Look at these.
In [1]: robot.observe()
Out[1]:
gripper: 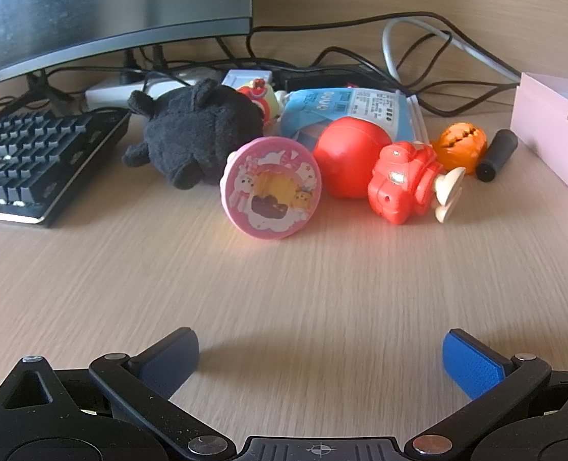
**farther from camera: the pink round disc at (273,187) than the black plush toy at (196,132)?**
no

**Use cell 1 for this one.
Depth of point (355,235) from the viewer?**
about 21.7 cm

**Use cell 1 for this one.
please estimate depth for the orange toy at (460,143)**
about 26.1 cm

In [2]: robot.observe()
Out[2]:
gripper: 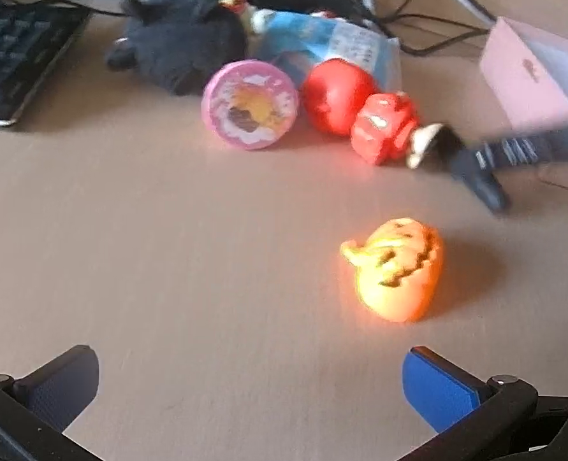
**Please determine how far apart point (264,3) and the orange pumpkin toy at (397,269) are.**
about 32.6 cm

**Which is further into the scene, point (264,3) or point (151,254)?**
point (264,3)

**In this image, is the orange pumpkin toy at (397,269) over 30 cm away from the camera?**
no

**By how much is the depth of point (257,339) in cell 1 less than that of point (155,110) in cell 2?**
15.0 cm

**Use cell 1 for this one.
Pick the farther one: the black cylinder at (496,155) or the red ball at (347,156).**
the black cylinder

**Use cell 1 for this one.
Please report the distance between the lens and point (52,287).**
about 19.5 cm

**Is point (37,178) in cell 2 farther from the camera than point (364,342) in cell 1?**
yes

